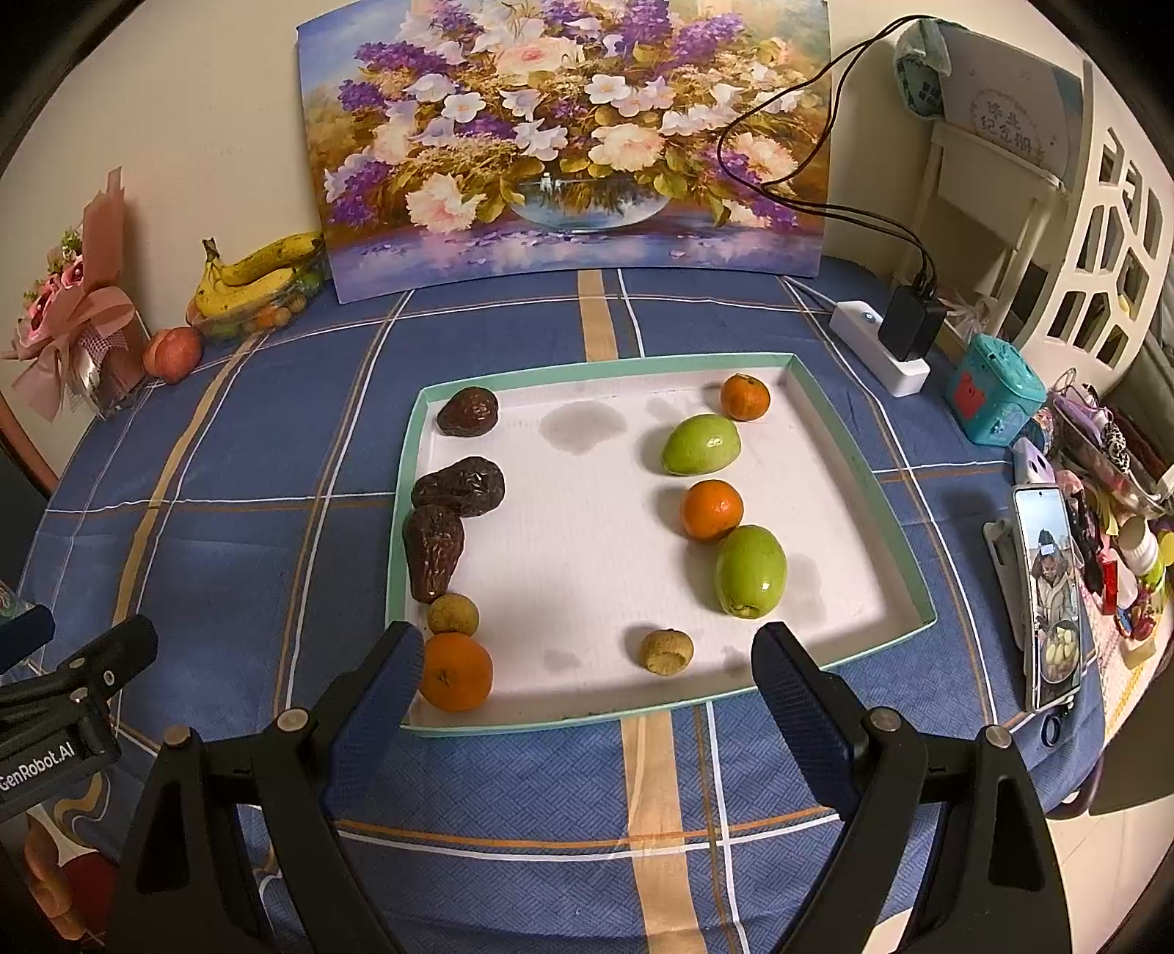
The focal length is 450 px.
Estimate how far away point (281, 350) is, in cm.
40.2
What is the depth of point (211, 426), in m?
0.339
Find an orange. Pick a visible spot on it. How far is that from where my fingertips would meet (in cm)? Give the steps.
Where the fingertips would meet: pixel (588, 628), depth ≈ 12.9 cm
Orange: pixel (711, 505), depth ≈ 23.5 cm
Forward = object depth − fingertip depth = 23.5 − 12.9 = 10.6 cm
Right of the fingertips ≈ 6.7 cm
Down from the fingertips ≈ -3.6 cm
Total distance = √(forward² + right² + down²) = √(10.6² + 6.7² + (-3.6)²) = 13.0 cm
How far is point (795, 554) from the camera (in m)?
0.249
